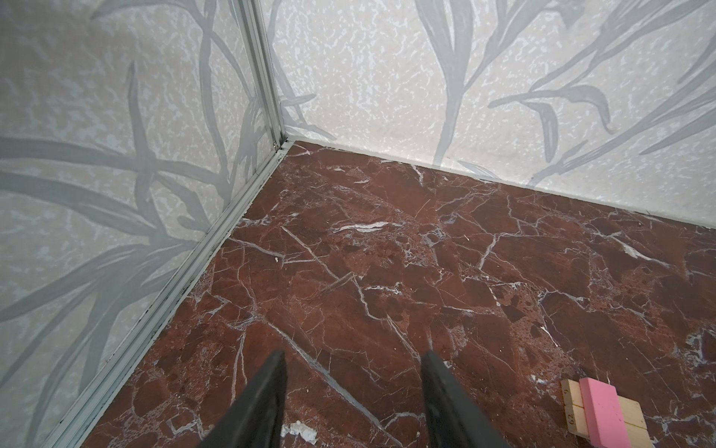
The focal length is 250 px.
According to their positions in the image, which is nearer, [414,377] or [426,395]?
[426,395]

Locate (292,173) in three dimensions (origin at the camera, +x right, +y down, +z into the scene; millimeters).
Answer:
(-133, -97, 525)

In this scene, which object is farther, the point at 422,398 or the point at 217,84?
the point at 217,84

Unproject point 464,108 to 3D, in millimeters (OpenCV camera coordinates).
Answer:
(206, -206, 481)

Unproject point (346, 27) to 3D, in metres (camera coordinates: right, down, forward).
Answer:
(-0.017, -0.321, 0.441)

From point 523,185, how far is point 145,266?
72.1 centimetres

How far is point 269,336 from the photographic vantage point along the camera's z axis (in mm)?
335

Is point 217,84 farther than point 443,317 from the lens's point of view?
Yes

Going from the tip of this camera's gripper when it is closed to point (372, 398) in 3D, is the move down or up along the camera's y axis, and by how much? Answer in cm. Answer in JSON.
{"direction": "down", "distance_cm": 14.3}

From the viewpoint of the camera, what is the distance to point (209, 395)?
29.5cm

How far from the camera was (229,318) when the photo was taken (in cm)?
34.7

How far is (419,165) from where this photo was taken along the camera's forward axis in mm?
549

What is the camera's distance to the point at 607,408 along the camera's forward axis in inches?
10.72

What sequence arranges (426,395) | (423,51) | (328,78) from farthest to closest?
(328,78), (423,51), (426,395)

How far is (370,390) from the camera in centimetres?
30.3

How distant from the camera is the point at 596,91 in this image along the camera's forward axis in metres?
0.408

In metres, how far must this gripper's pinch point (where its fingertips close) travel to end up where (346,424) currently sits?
0.248

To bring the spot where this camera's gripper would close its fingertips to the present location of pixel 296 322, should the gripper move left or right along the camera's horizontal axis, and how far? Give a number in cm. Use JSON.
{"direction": "left", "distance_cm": 8.3}

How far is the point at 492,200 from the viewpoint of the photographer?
1.616 feet

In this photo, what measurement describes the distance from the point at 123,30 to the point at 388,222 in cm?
42.4

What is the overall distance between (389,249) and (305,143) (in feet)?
1.062

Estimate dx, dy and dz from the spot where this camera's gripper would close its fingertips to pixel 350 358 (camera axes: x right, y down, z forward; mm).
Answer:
(-7, 111, 229)

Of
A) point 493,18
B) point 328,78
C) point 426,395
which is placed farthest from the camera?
point 328,78

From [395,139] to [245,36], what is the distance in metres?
0.344

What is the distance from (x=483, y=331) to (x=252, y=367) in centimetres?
30.9

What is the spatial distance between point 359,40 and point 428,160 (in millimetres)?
267

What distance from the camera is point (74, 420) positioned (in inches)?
11.99
